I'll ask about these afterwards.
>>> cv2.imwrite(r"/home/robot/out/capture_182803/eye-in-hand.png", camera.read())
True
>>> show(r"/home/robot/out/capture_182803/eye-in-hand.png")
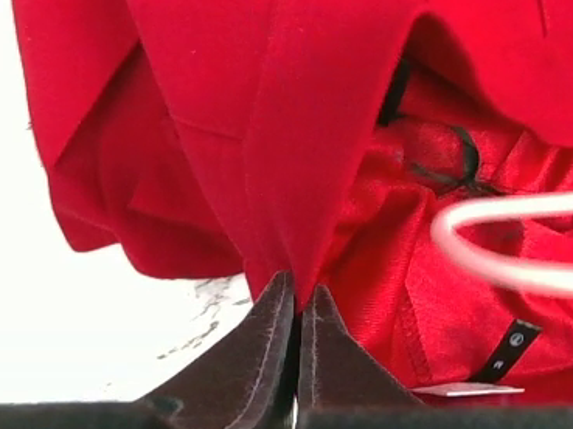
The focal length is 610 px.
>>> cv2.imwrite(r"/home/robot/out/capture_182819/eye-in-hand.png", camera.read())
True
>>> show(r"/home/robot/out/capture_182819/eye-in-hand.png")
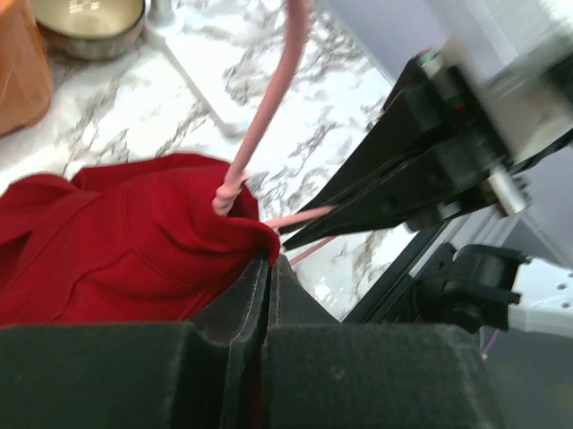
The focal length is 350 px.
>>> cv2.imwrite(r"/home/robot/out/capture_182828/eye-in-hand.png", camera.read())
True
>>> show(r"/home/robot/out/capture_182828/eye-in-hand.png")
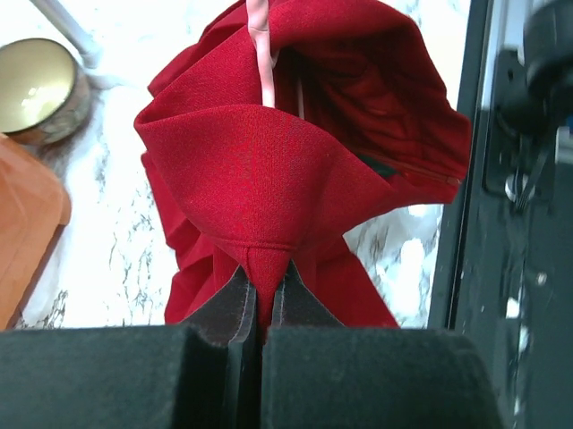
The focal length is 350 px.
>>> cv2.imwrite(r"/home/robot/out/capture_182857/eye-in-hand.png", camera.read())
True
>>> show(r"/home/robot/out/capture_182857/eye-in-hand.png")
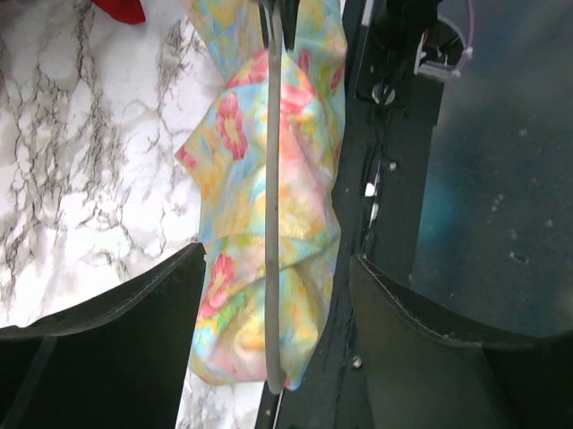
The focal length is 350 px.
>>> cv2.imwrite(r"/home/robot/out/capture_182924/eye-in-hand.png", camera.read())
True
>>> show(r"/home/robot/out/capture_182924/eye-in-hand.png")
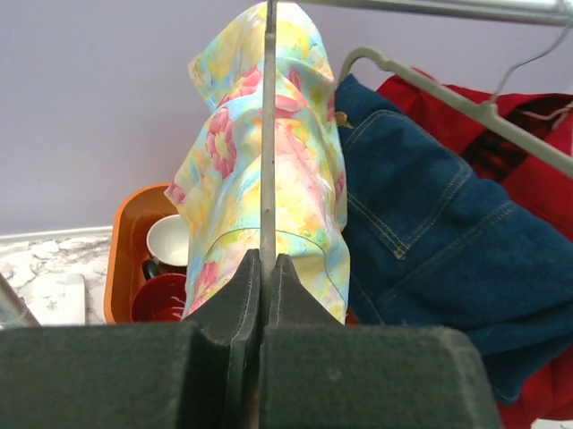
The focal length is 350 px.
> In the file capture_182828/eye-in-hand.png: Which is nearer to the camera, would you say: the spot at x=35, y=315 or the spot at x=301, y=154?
the spot at x=301, y=154
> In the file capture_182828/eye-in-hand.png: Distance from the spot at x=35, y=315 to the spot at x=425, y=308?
roughly 410 millimeters
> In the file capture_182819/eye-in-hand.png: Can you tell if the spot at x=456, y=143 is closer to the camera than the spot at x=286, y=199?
yes
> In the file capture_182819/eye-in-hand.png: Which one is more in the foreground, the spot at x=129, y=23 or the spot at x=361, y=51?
the spot at x=129, y=23
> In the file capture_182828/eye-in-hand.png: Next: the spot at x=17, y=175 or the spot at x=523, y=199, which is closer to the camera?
the spot at x=17, y=175
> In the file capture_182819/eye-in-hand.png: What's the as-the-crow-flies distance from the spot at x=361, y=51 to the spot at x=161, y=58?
roughly 332 millimeters
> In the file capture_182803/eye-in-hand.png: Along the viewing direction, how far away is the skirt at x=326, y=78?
roughly 149 millimeters
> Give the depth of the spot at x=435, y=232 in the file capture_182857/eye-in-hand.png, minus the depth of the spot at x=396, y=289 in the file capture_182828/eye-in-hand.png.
78 millimeters
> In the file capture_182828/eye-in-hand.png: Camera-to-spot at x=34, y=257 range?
roughly 359 millimeters
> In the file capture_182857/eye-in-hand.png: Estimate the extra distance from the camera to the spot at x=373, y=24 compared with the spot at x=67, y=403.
roughly 394 millimeters
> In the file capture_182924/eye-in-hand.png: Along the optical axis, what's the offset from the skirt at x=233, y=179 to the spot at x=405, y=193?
roughly 148 millimeters
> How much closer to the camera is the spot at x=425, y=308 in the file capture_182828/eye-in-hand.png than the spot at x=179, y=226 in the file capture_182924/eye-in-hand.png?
263 millimeters
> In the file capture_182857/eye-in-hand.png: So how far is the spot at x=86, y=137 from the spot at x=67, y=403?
roughly 429 millimeters
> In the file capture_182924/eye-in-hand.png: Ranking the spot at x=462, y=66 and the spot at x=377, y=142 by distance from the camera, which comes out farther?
the spot at x=462, y=66
